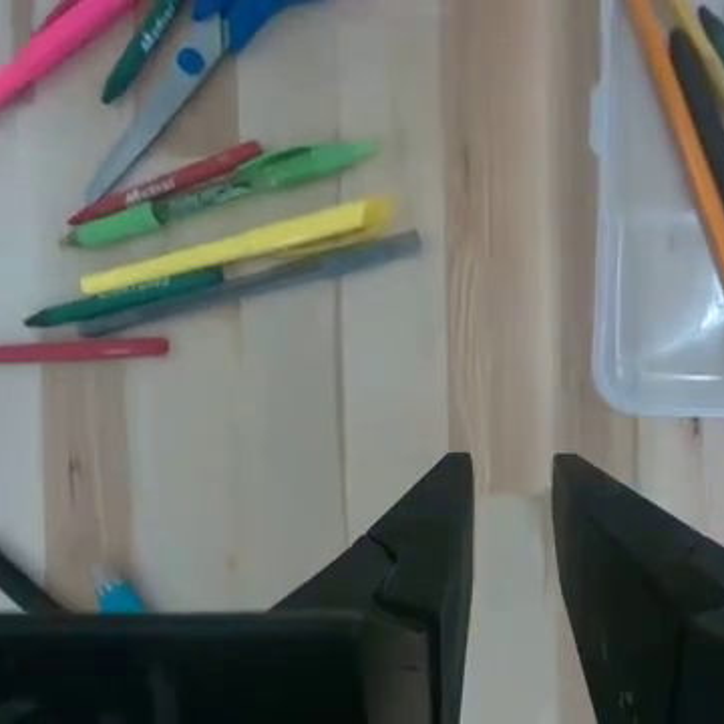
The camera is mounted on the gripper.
- Is the gripper going to be short of the orange pencil near (664,93) even after moving 0.38 meters in the direction it points? (Y/N)
- N
- Where's the blue-handled scissors near (228,41) relative to the claw, left or right?
- Going by the photo, left.
- What planar move lines the claw up with the orange pencil near (664,93), no forward motion? I need it in meters.
- Jog 0.076 meters to the right and 0.067 meters up.
